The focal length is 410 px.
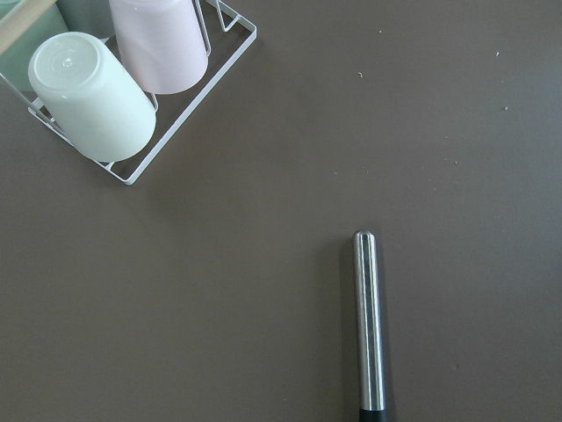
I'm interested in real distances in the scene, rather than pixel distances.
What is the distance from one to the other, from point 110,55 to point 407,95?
0.328 meters

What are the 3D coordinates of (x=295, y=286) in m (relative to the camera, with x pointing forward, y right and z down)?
(0.424, 0.015, 0.076)

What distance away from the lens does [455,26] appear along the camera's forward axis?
499mm

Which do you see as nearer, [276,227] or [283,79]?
[276,227]

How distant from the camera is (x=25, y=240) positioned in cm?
41.2

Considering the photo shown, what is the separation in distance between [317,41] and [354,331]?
0.331 metres

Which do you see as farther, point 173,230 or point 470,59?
point 470,59

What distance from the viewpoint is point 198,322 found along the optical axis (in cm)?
40.9

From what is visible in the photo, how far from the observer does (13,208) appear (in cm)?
41.7

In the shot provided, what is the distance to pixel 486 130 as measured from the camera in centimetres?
47.5

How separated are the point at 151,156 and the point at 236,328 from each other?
0.201 metres

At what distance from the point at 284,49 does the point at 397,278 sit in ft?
0.946

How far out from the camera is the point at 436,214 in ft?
1.478

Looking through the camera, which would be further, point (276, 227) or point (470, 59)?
point (470, 59)

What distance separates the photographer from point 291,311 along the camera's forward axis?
1.373ft

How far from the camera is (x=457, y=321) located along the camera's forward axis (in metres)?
0.429

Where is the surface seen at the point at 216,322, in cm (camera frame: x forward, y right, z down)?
(41.1, -6.5, 10.9)

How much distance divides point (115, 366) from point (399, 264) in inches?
12.02

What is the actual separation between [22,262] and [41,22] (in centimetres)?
23.0

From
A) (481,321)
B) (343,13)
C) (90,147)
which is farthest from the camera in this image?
(343,13)

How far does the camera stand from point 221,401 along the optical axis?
39.7 centimetres

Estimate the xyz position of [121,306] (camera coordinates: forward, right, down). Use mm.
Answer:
(407, -159, 93)

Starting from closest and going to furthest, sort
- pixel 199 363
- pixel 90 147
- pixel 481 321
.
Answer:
pixel 90 147 < pixel 199 363 < pixel 481 321
